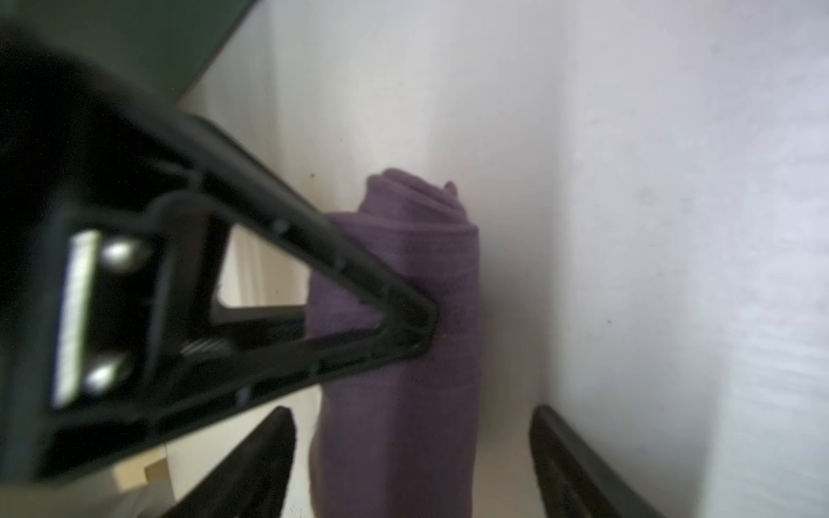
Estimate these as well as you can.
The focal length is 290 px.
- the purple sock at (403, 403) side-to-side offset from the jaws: left 0.2 centimeters
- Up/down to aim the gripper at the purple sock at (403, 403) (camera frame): up
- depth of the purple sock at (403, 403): 8.1 centimeters
